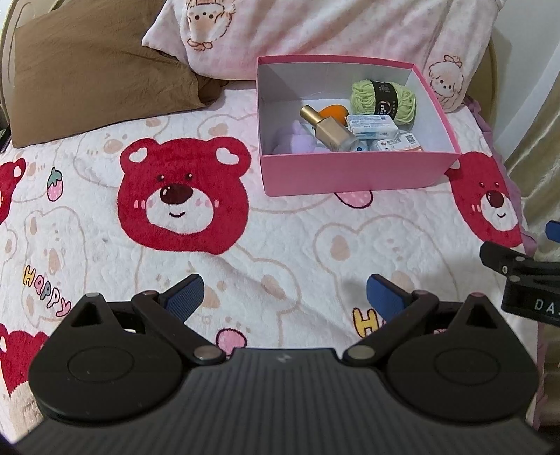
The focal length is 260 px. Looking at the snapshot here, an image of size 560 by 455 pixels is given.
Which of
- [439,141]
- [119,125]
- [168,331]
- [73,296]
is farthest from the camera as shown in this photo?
[119,125]

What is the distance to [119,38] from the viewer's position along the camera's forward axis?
0.32 metres

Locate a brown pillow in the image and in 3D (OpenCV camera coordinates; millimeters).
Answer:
[94, 74], at (-376, -293, 348)

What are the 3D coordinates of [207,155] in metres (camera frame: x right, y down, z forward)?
(-0.118, -0.102, 0.377)

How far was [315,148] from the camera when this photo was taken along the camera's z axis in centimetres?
37.4

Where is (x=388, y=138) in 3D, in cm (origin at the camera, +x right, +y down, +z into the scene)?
(16.2, -13.0, 36.8)

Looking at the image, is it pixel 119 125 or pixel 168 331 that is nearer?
pixel 168 331

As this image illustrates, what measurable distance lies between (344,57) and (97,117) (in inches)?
18.37

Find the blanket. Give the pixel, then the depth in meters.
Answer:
(272, 238), 0.333 meters

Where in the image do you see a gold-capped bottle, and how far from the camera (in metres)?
(328, 129), 0.357 metres

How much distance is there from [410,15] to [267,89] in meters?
0.30

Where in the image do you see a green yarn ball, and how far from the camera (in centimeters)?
[385, 96], 35.7 centimeters

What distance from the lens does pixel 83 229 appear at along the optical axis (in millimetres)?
314

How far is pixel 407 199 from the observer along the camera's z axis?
1.203ft

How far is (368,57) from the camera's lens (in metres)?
0.34

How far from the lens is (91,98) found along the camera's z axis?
14.62 inches

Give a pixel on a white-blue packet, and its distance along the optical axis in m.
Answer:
[373,125], 0.360 m

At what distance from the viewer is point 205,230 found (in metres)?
0.33

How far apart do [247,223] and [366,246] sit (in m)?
0.16

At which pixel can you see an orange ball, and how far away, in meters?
(334, 111), 0.385 meters

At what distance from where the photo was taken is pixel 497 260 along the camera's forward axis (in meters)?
0.15

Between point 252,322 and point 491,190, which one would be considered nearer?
point 252,322

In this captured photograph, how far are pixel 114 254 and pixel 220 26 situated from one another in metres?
0.37
